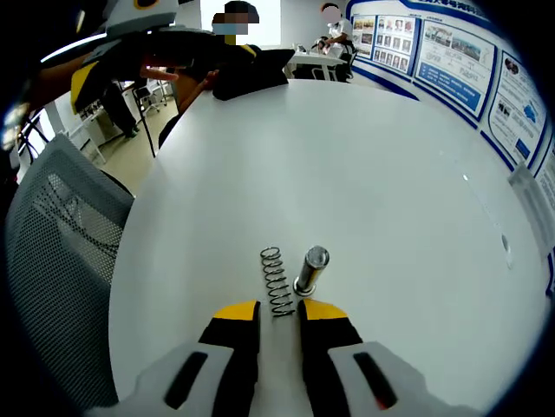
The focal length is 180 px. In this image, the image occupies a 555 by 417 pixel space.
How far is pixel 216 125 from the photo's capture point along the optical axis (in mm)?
284

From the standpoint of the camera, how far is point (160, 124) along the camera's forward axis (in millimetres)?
2092

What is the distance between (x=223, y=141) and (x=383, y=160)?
0.235 metres

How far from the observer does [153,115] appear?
8.113ft

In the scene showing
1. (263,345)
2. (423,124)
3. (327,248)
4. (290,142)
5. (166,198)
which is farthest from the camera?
(423,124)

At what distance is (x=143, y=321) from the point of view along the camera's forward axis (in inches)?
4.01

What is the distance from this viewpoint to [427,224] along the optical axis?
0.159m

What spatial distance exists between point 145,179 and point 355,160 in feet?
0.962

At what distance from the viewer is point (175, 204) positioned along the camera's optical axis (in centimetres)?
17.6

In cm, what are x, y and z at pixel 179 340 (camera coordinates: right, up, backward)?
(-7.6, -9.5, -9.8)

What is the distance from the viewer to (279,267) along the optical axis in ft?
0.449

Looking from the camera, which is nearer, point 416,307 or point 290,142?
point 416,307

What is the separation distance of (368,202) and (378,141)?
153mm

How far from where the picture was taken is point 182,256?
14.1cm

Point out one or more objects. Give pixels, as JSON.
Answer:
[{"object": "grey mesh office chair", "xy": [53, 226]}]

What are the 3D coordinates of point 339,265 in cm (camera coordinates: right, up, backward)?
(4.7, -4.0, -13.8)

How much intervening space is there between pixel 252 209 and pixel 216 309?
0.312 ft

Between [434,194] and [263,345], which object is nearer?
[263,345]
